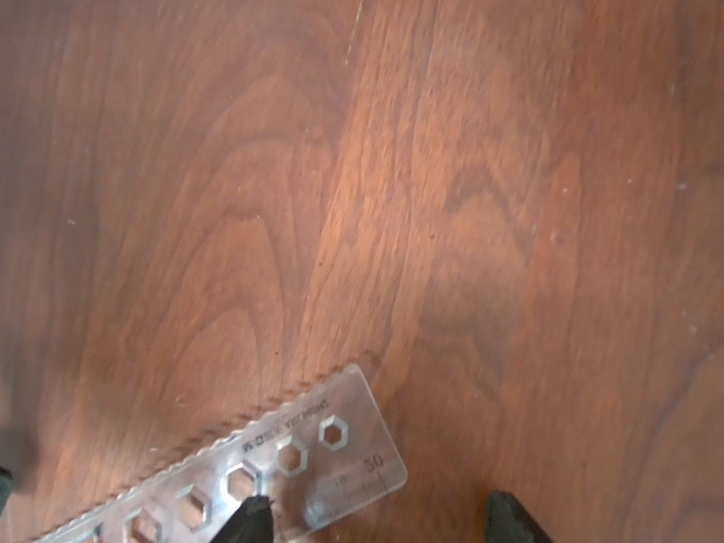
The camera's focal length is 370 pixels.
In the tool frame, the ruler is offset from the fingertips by 0.8 inches to the left, 0.3 inches up and 0.5 inches forward.
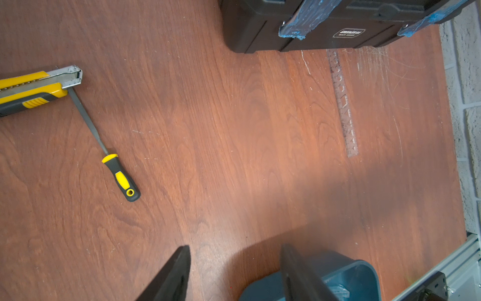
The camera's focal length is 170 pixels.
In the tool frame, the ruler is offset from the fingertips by 7.7 inches to the right, 3.8 inches up and 12.9 inches forward.
